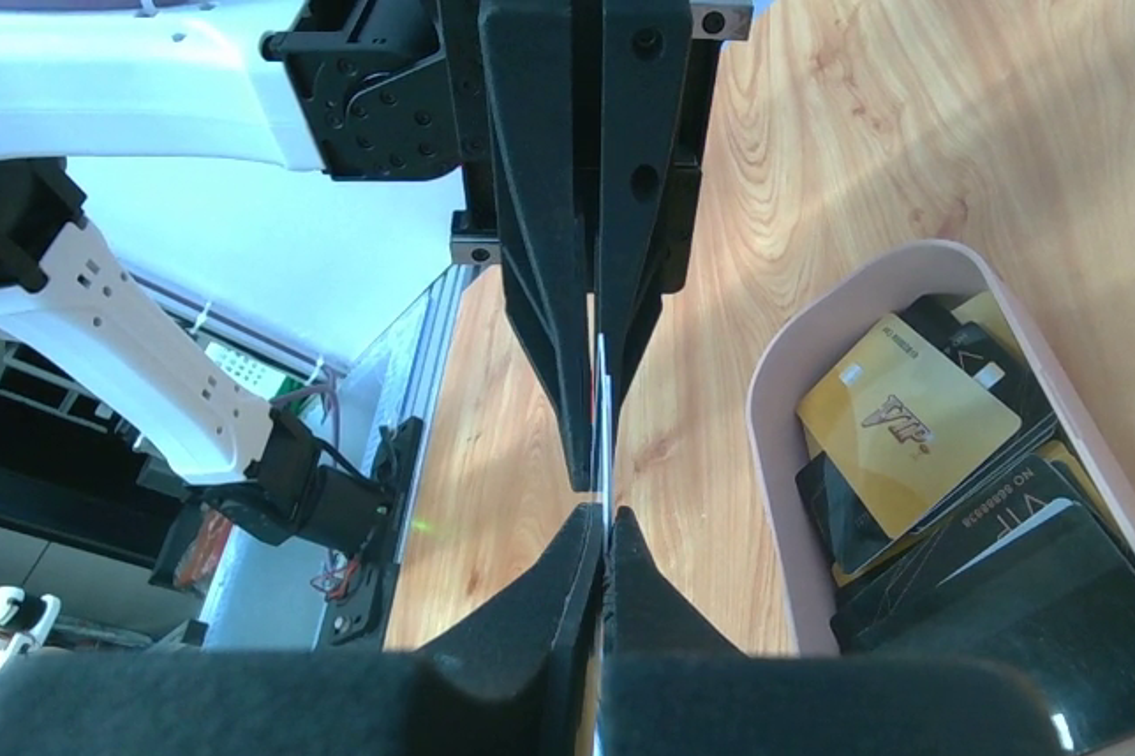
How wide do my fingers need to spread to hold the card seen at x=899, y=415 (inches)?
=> That'd be about 2.1 inches.
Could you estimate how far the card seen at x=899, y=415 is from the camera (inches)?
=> I'd say 10.5 inches.
